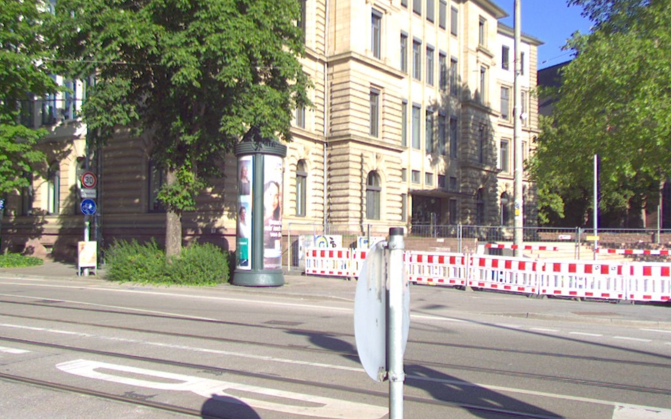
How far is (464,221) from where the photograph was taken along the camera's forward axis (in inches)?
1750

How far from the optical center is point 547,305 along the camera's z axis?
15.0 meters

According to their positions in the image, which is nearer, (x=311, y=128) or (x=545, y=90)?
(x=545, y=90)

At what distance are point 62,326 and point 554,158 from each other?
2541 centimetres

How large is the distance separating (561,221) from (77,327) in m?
74.9

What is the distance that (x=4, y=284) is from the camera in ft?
61.5

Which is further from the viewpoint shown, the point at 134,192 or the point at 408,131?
the point at 408,131

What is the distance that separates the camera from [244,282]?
704 inches

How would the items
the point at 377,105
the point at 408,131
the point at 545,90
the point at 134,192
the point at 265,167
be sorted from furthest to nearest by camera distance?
the point at 408,131 > the point at 377,105 > the point at 545,90 > the point at 134,192 > the point at 265,167

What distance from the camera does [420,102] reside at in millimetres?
40562

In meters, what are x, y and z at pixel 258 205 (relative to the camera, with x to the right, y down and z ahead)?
(-2.36, -0.10, 18.02)

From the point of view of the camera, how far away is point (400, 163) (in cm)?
3709

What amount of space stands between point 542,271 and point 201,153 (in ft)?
35.2

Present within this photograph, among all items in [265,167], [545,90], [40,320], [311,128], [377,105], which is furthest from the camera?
[377,105]

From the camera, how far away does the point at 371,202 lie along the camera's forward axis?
3504 cm

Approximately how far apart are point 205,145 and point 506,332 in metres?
12.3

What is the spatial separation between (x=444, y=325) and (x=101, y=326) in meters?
6.03

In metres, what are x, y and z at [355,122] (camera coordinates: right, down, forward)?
(1.06, -4.67, 33.18)

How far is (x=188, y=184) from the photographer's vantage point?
19.1m

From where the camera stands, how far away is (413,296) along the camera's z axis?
55.2ft

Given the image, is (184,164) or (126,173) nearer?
(184,164)

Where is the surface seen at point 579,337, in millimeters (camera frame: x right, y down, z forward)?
(3805, 1959, 9584)

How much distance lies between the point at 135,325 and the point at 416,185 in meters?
31.5
